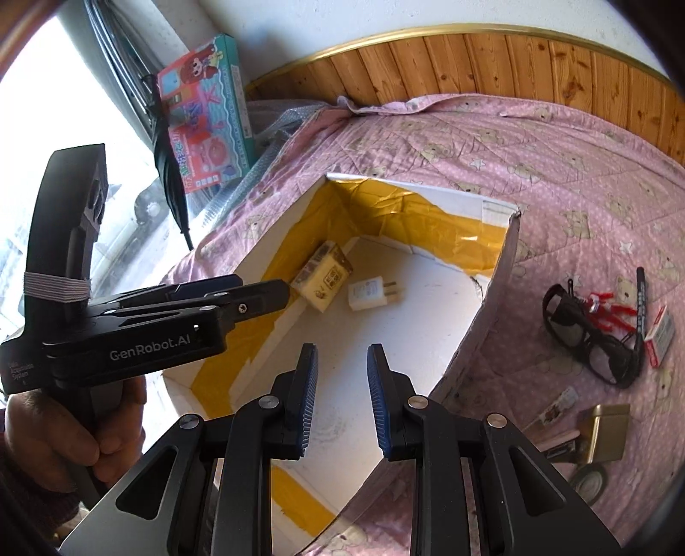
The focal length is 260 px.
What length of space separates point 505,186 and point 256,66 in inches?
33.93

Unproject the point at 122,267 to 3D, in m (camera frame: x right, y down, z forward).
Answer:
(-3.214, -0.238, 2.936)

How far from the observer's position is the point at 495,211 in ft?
0.60

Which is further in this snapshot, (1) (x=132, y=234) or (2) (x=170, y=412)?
(1) (x=132, y=234)

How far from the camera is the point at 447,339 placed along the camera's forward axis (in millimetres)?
256

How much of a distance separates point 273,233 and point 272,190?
34.5cm

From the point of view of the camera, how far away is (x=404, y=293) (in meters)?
0.31

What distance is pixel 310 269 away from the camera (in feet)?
1.03

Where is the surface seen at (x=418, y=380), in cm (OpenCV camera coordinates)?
(7.9, 9.8, 24.5)

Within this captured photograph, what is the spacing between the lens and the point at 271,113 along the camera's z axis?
24.94 inches

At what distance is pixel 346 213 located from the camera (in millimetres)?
343

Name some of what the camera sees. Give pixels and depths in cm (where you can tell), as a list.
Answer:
- small red-white packet (658,331)
- pink blanket (555,140)
- gold tin (603,432)
- box (498,274): 15.2 cm
- pen (640,299)

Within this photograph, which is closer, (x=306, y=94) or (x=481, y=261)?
(x=481, y=261)

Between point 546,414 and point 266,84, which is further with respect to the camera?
point 266,84

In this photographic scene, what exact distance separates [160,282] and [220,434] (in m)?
0.59

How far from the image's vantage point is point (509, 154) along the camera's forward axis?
353 mm

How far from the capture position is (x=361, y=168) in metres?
0.47

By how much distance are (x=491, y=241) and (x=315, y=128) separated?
56.5 cm
